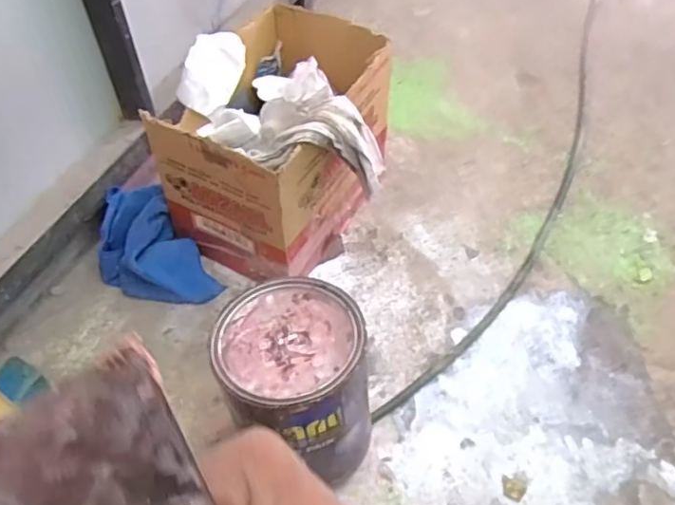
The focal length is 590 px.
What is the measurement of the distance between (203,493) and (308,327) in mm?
456

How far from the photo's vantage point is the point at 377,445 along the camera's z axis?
2.463 feet

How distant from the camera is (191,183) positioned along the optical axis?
806 millimetres

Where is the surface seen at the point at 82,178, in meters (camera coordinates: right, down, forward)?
(-0.370, -0.107, 0.862)

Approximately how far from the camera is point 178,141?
0.758 meters

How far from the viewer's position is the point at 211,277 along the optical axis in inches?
35.39

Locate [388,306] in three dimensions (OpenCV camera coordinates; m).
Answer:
(0.076, 0.079, 0.879)

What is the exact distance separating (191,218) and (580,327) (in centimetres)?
58.5

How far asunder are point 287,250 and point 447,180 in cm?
36.9

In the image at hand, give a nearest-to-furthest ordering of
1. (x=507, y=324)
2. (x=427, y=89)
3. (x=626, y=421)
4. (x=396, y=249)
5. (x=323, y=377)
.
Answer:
(x=323, y=377)
(x=626, y=421)
(x=507, y=324)
(x=396, y=249)
(x=427, y=89)

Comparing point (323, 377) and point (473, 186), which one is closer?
point (323, 377)

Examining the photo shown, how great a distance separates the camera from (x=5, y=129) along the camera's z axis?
80.6 cm

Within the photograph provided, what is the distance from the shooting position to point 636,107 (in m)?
1.159

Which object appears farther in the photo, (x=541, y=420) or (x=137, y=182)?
(x=137, y=182)

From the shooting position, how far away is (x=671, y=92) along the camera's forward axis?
1185mm

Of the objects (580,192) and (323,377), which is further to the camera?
(580,192)

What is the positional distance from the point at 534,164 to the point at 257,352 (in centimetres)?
68.2

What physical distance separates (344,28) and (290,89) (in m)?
0.209

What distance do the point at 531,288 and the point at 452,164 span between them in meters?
0.286

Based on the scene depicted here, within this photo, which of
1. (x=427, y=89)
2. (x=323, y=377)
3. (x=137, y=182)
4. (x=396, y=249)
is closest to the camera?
(x=323, y=377)

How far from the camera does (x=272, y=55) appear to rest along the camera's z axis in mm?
956

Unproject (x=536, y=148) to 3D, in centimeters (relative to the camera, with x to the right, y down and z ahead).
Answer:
(36.8, -19.2, 109.2)

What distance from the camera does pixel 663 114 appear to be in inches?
45.25
